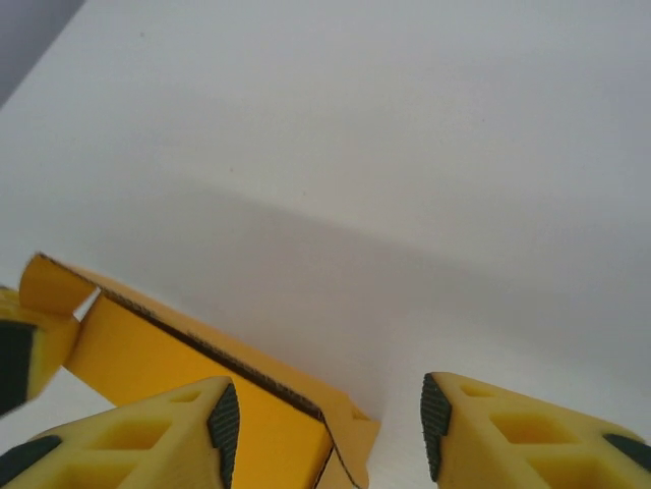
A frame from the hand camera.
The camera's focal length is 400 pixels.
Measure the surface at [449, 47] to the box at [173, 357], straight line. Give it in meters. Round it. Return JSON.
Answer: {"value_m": 0.33}
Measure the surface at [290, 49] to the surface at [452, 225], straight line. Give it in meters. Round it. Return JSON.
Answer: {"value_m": 0.26}
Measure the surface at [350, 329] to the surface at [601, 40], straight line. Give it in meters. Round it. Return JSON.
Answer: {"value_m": 0.30}
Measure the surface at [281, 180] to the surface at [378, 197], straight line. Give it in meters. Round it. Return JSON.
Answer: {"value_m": 0.09}
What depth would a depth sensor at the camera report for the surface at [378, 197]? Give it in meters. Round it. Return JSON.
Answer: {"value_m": 0.31}
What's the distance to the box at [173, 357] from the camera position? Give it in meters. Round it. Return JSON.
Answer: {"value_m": 0.19}
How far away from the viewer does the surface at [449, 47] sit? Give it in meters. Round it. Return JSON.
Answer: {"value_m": 0.35}
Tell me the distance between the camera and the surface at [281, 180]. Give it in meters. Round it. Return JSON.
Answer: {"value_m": 0.34}
